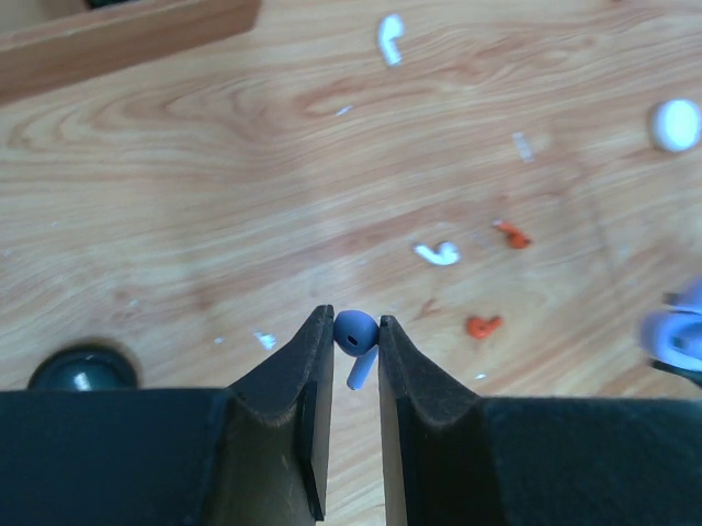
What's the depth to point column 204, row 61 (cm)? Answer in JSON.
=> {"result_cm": 25.4}
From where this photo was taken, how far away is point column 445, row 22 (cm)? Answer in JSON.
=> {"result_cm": 32.3}
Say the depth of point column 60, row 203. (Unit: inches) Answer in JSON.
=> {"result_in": 8.8}
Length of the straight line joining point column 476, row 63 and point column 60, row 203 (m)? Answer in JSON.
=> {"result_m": 0.301}
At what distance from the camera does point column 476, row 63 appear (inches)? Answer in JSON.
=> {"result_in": 13.1}
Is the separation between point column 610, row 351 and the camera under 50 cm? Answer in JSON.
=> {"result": true}
